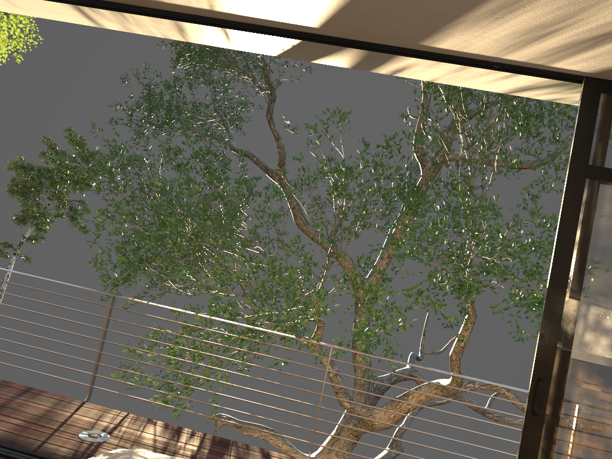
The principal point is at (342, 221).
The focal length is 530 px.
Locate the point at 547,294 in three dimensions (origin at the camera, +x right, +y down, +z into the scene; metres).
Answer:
(0.97, 0.35, 2.51)

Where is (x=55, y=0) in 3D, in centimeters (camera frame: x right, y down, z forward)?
(-167, -128, 307)

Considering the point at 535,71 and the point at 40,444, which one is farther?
the point at 40,444

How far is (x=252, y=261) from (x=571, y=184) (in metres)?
5.80

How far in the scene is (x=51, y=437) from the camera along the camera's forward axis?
3.05 metres

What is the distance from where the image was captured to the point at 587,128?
2.57 meters

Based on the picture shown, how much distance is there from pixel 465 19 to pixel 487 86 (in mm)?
1222

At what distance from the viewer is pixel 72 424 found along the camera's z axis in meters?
3.31

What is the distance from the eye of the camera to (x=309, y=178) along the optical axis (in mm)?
6645

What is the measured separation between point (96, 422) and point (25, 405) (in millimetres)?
490

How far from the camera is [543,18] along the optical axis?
6.43 feet

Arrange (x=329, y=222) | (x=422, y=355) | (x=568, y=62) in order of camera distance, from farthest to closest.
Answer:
(x=422, y=355)
(x=329, y=222)
(x=568, y=62)

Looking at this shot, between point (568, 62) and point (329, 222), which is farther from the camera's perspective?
point (329, 222)

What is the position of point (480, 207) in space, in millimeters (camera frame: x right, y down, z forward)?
(1508, -159, 5777)

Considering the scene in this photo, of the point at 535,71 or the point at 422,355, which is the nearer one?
the point at 535,71

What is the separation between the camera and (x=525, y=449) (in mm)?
2448

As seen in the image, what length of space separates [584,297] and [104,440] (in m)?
2.81

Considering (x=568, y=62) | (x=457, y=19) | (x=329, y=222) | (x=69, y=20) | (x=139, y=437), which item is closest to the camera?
(x=457, y=19)

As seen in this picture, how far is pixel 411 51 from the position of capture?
8.98 feet

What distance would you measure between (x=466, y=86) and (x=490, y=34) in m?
1.17

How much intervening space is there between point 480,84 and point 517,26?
1.19 metres

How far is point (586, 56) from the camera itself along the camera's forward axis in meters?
2.30

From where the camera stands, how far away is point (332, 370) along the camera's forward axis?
9745 mm
